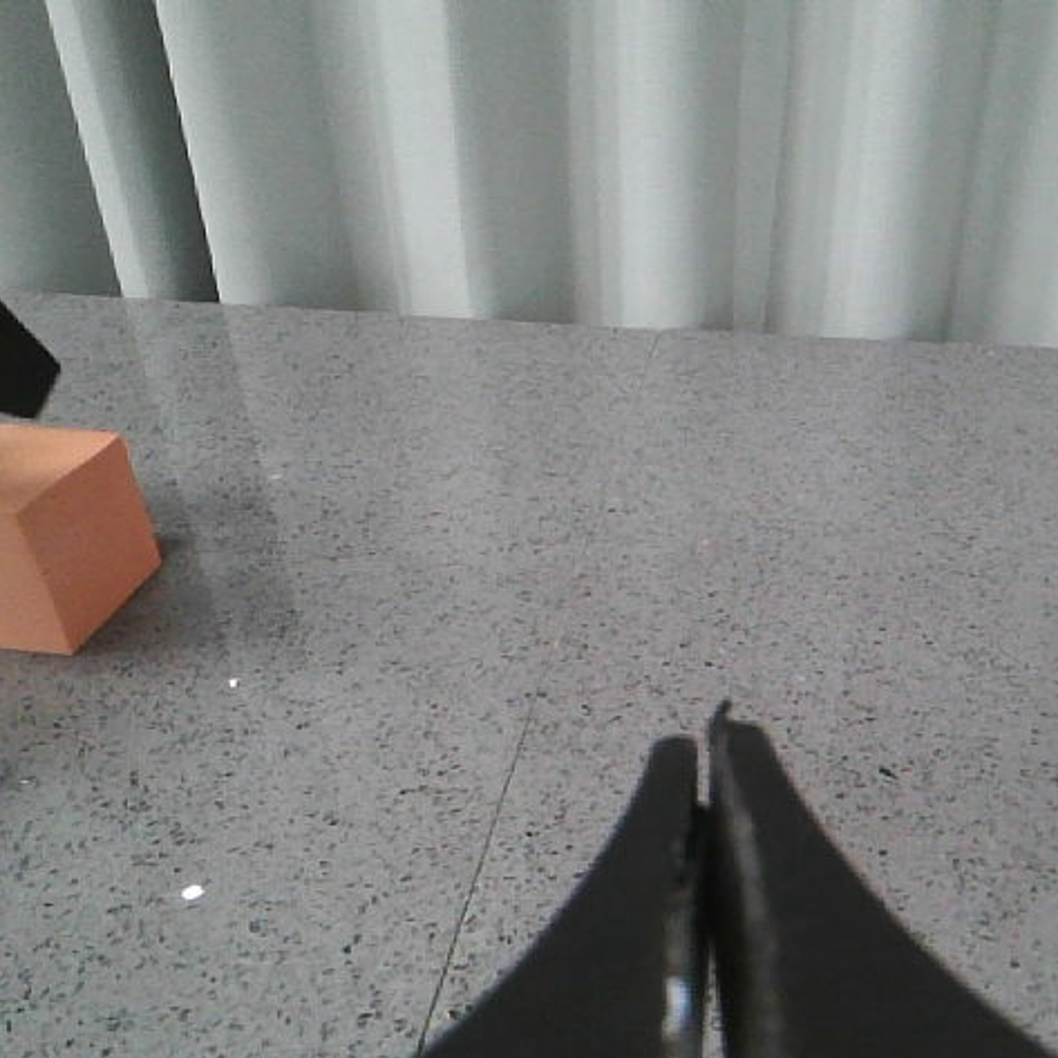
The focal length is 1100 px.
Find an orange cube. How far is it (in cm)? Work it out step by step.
Pixel: (57, 540)
Edges: (71, 430), (71, 652)
Apparent size = 652 - 430 = 222 px
Physical size: about 8.3 cm
Distance from the camera = focal length * physical size / apparent size = 1100 * 8.3 / 222 = 41.1 cm
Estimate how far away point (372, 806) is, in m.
0.35
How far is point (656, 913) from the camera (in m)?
0.08
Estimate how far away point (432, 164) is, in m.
0.63
